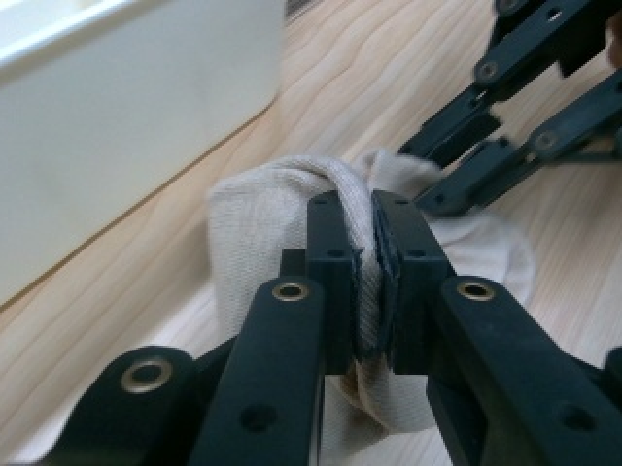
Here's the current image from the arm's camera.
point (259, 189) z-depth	5 inches
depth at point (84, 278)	6 inches
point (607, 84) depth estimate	5 inches
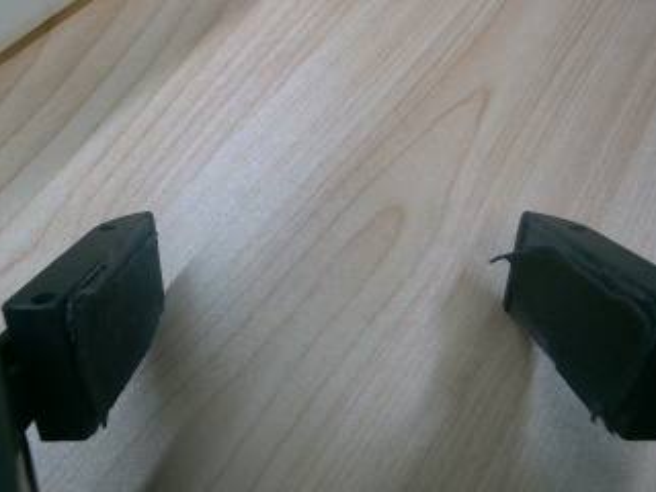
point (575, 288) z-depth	3 inches
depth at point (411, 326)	4 inches
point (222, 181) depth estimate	4 inches
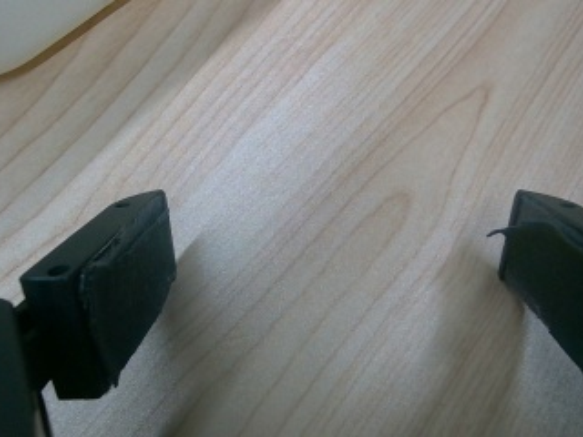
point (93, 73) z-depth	5 inches
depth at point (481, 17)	5 inches
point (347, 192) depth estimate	4 inches
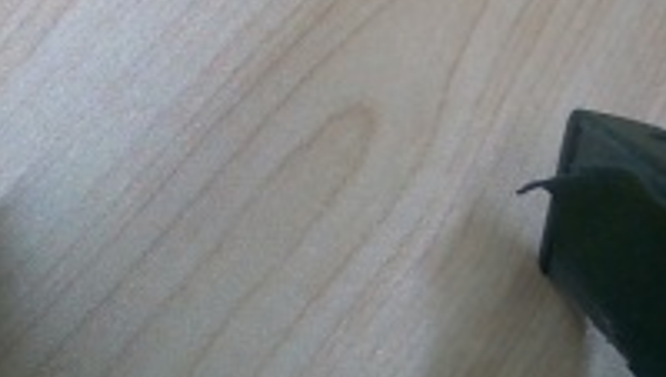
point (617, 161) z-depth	3 inches
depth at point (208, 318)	4 inches
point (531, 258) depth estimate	4 inches
